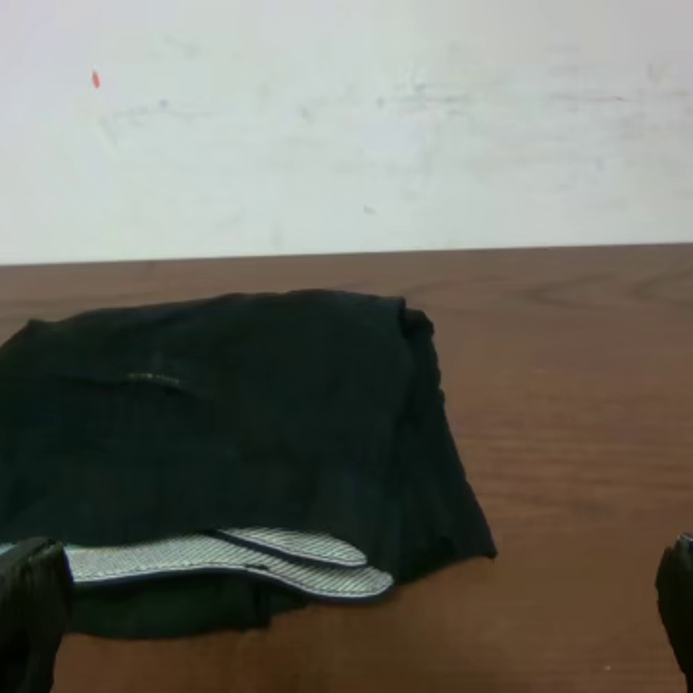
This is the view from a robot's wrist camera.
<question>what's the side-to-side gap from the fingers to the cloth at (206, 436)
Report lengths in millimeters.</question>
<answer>left 76 millimeters</answer>
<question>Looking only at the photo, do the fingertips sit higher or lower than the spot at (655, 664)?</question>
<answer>higher</answer>
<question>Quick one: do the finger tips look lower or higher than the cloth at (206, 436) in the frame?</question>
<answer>lower</answer>
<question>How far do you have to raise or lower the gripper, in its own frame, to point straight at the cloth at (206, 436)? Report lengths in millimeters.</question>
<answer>down 93 millimeters</answer>
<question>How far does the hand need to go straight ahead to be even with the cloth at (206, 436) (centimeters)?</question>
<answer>17.4 centimeters</answer>
